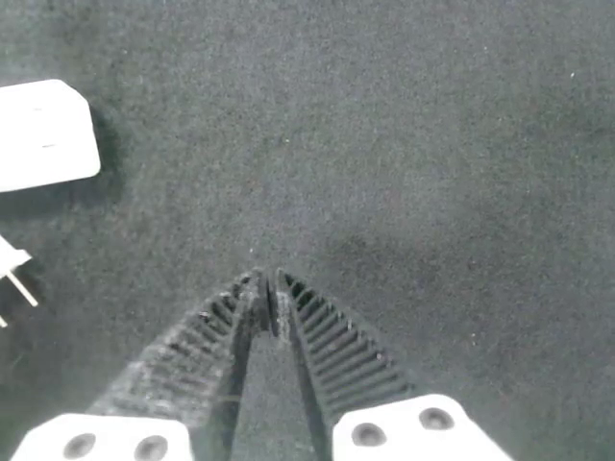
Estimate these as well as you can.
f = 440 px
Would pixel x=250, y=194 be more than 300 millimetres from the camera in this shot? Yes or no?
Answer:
No
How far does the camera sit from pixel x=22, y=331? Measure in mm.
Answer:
Approx. 155 millimetres
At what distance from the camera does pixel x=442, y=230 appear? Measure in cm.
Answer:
Approx. 16.2 centimetres
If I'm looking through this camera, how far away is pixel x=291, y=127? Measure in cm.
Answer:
Approx. 16.3 centimetres
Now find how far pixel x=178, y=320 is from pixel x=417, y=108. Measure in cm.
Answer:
Approx. 11.8 centimetres
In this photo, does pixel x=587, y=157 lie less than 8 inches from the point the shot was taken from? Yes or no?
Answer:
Yes
